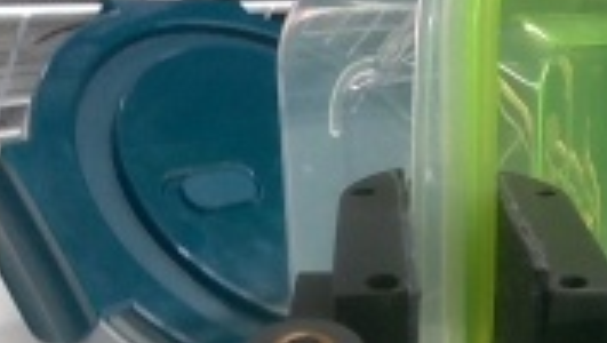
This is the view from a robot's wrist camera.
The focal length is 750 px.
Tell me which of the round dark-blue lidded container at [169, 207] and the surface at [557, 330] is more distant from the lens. The round dark-blue lidded container at [169, 207]
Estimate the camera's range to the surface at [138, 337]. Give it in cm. Approximately 17.1 cm
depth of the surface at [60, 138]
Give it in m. Approximately 0.196 m
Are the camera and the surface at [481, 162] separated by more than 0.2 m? No
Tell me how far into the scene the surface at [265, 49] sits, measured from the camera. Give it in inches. Approximately 10.4 in
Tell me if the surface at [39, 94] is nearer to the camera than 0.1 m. No
